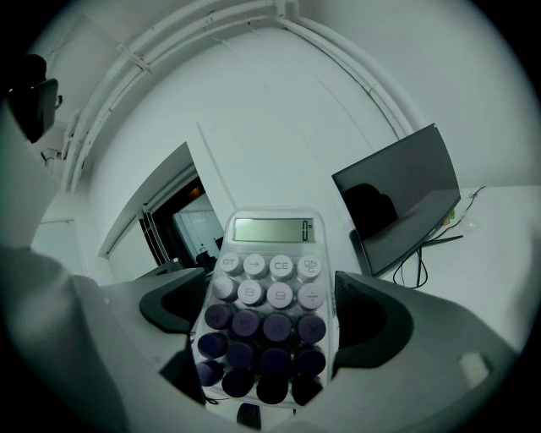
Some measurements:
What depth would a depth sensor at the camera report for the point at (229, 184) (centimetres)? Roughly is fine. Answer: 59
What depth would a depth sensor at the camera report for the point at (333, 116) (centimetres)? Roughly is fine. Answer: 53
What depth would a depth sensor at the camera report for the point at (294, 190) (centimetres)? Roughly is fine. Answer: 56
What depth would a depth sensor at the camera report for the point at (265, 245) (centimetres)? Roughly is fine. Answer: 10
